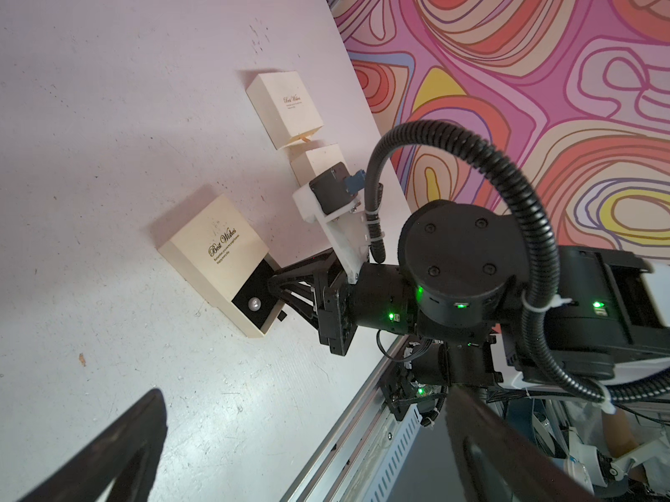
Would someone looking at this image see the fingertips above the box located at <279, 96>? No.
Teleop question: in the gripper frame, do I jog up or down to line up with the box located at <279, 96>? Up.
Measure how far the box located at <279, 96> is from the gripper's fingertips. Approx. 0.397 m.
